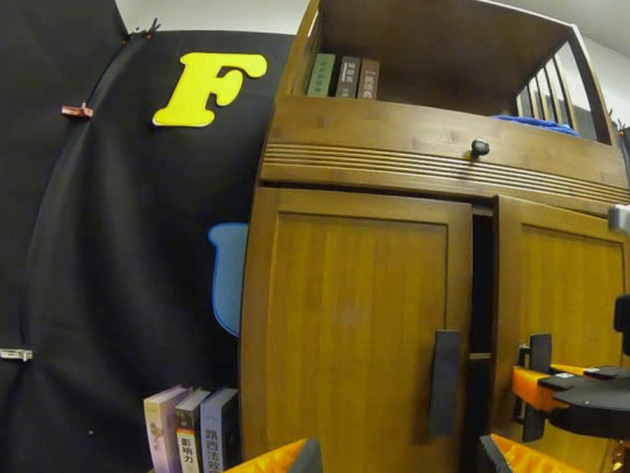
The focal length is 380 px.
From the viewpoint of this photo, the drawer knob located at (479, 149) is 448 millimetres away.
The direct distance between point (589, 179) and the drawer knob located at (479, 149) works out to 201 millimetres.
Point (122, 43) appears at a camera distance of 1024 millimetres.
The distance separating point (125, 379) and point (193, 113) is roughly 809 millimetres.
